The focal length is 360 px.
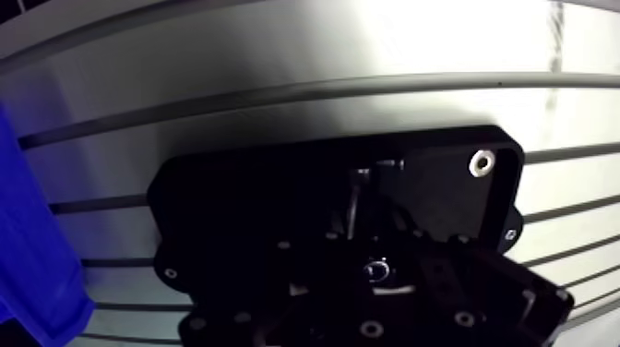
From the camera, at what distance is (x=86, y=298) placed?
0.710 ft

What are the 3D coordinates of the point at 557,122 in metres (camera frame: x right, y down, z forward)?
(0.157, -0.033, 0.169)

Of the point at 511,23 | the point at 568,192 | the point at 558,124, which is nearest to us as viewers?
the point at 511,23

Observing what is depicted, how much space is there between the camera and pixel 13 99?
157 mm

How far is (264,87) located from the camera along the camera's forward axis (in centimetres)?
16.1

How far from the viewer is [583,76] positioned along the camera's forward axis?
156 mm

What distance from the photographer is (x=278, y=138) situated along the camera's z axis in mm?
176

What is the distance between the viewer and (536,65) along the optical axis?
0.15 m

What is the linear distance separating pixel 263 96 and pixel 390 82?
62 mm

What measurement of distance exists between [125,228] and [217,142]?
90 millimetres

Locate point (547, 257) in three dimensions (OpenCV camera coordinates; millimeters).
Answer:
(207, 67, 233)

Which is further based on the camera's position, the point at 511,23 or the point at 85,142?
the point at 85,142

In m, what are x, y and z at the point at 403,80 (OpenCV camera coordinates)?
(0.052, -0.047, 0.163)

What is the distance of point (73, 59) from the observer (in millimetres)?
149

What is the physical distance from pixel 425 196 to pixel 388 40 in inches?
3.49

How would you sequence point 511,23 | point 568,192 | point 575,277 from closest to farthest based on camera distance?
point 511,23, point 568,192, point 575,277

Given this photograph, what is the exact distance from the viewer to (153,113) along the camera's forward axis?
17.0cm

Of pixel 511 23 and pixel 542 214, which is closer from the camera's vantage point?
pixel 511 23

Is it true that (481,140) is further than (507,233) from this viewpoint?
No

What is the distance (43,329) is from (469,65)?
0.936ft

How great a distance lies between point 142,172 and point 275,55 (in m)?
0.10

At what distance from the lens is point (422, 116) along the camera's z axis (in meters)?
0.17

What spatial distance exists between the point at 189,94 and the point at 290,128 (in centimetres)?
5.2
